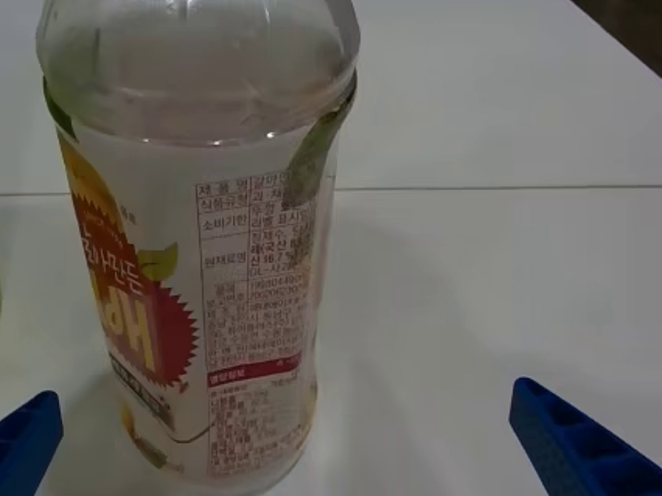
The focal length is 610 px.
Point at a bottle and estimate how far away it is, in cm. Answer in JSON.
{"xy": [196, 150], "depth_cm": 11.1}
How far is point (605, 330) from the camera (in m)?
0.265
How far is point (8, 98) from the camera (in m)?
0.397
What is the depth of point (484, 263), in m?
0.296
